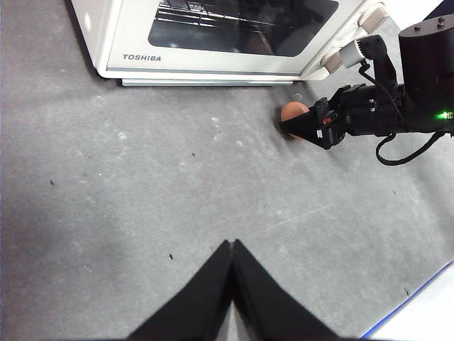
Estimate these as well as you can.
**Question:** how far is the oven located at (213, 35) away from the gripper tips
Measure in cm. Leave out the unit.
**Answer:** 28.9

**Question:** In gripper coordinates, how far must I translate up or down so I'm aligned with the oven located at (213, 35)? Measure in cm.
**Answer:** up: 8.5

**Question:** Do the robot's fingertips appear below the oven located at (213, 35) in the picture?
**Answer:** yes

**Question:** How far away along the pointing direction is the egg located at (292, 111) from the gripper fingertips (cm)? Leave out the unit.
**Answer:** 35.2

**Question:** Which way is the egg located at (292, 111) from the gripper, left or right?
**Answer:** right

